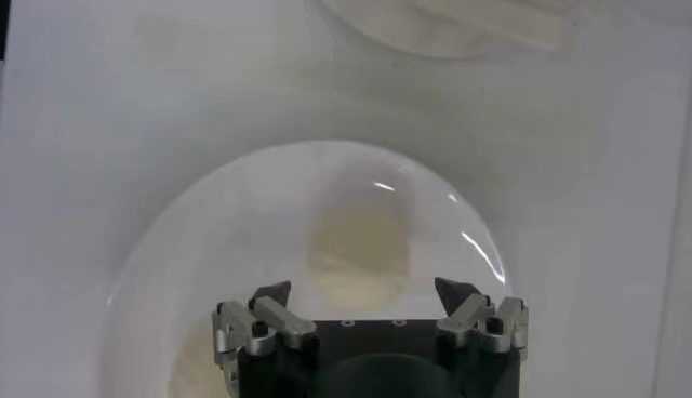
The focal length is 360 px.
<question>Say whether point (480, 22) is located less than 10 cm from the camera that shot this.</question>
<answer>no</answer>
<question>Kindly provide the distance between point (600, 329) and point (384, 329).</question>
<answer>31.4 cm</answer>
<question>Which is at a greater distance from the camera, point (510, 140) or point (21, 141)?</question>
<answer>point (510, 140)</answer>
